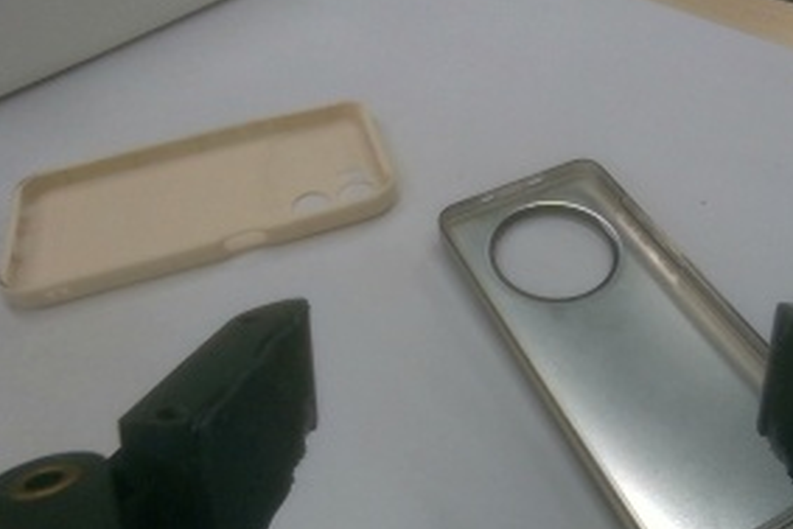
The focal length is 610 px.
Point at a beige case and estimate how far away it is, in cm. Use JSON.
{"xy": [130, 216], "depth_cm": 27.7}
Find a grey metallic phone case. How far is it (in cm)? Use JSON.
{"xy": [640, 354], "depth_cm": 21.9}
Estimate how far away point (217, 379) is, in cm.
7.2
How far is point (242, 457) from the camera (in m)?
0.07
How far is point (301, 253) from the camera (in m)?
0.26
